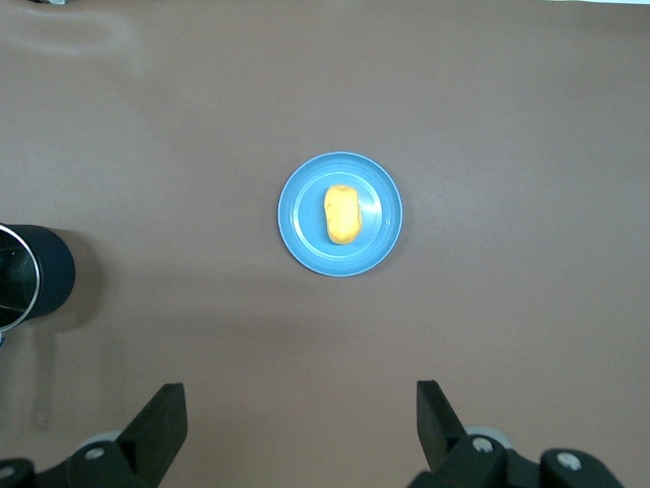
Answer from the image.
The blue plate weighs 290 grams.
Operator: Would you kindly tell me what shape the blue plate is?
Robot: Round, like a circle.
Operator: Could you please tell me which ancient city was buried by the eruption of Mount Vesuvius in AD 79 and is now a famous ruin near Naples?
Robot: The city of Pompeii was buried by that eruption.
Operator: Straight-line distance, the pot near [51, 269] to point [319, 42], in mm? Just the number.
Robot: 560
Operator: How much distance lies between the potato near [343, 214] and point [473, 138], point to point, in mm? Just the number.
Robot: 247
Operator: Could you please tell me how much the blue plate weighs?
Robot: 290 grams.
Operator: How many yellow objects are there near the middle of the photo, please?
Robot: There is one yellow object.
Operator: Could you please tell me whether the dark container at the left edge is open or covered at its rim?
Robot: It is open at its rim.
